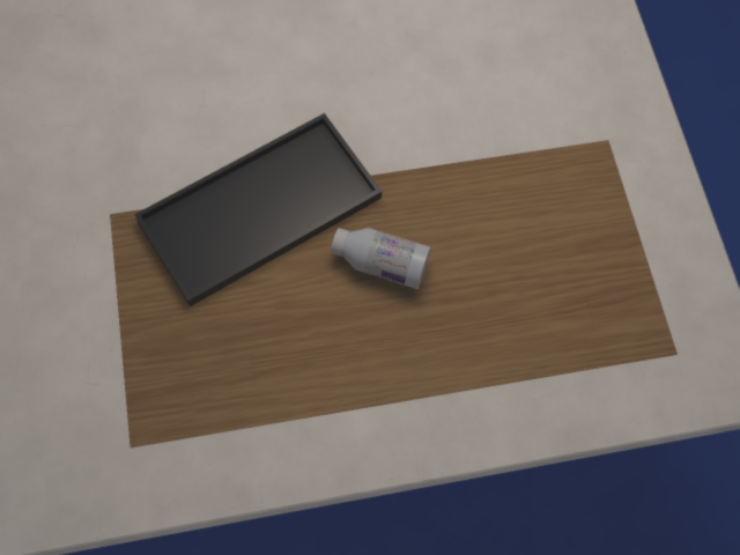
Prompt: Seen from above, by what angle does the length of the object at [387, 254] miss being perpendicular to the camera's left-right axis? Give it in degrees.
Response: 74

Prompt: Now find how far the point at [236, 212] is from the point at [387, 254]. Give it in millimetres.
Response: 195

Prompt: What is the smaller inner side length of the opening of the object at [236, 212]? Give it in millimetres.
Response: 117

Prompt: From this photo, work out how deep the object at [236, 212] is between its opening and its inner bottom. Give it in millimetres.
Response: 12

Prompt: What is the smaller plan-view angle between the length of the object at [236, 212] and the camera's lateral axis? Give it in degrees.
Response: 33

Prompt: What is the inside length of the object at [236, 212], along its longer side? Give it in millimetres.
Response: 248

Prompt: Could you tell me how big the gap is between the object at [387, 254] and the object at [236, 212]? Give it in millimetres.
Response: 19

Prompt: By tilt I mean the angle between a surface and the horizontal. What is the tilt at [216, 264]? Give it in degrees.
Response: 0

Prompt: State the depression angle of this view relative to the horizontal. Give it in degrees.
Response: 67

